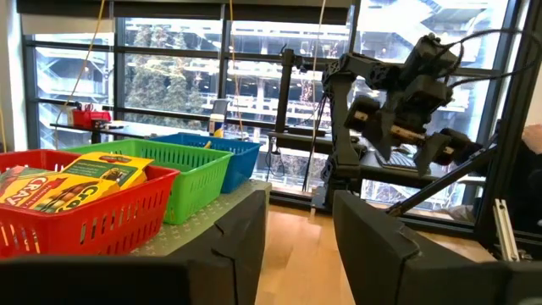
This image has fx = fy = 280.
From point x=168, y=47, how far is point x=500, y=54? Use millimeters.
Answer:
That's roughly 3677 millimeters.
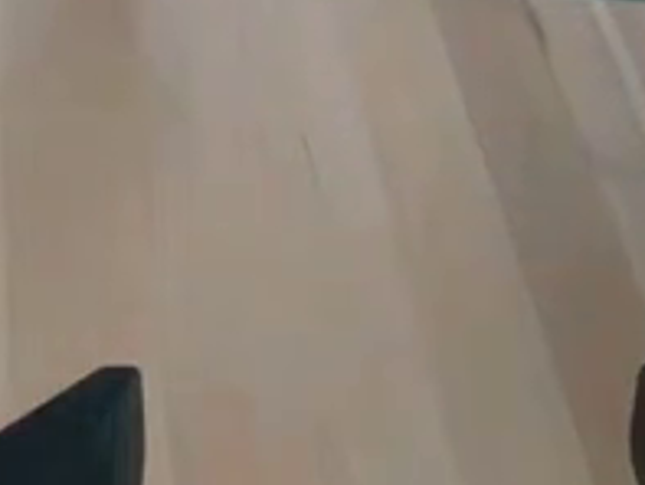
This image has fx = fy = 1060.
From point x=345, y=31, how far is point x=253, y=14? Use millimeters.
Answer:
That's roughly 40 millimeters.
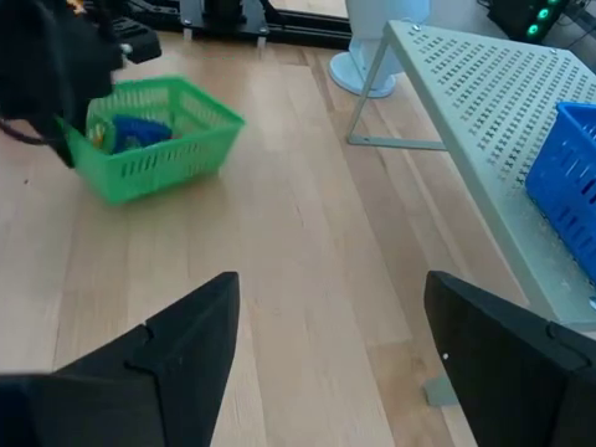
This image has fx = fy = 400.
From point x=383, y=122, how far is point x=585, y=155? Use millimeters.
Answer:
That's roughly 350 millimeters.
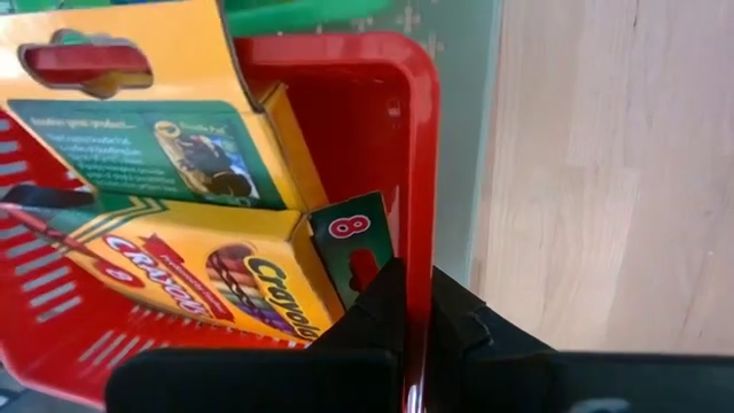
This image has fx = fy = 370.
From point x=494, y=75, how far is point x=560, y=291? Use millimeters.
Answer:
That's roughly 172 millimeters.
